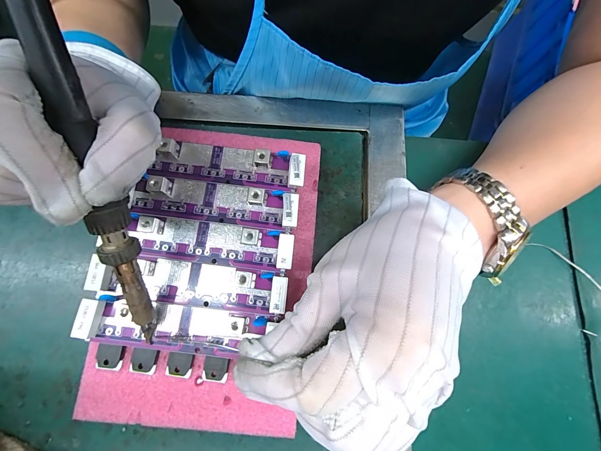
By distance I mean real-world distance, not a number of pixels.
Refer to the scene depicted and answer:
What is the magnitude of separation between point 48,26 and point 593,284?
1.106 feet

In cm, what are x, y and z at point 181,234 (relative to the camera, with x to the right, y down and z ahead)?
(-7.9, 0.6, 19.4)

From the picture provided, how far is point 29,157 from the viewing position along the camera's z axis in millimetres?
107

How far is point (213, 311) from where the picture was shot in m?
0.18

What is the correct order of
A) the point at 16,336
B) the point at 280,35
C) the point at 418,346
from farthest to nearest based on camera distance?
the point at 16,336 > the point at 280,35 > the point at 418,346

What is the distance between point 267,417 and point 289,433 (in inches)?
0.66

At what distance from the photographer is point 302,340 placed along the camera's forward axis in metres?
0.14

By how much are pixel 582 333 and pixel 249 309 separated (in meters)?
0.23

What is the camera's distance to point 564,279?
211 mm

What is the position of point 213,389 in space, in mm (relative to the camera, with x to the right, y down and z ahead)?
(-55, 104, 183)

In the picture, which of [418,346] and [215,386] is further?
[215,386]

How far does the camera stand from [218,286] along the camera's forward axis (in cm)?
18.7

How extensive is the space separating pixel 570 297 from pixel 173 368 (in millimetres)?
276

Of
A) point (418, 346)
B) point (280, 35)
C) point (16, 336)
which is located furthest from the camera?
point (16, 336)

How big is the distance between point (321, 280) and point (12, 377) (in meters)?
0.22

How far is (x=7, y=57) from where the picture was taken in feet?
0.35

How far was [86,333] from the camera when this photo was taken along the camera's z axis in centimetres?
17.1

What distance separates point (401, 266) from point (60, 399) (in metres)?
0.23

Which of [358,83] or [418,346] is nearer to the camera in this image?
[418,346]

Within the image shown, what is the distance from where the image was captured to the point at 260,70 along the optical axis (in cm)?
20.6

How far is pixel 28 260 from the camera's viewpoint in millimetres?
208

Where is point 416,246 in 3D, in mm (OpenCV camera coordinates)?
(50, 9, 126)

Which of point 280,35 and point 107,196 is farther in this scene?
point 280,35
